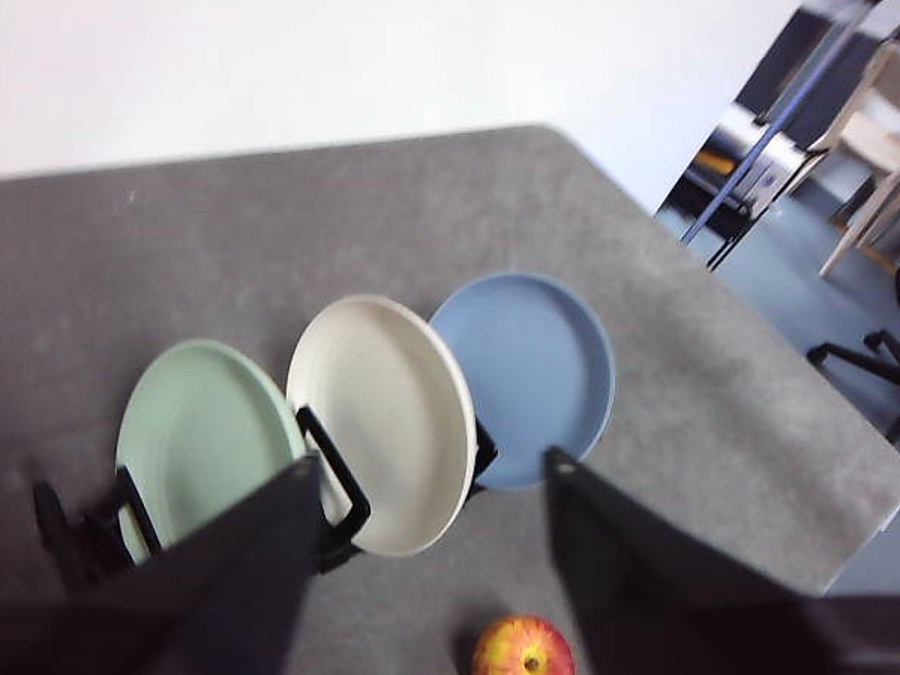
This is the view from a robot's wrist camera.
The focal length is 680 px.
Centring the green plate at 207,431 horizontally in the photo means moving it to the right.
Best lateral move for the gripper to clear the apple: left.
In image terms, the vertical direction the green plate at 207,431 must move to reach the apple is down.
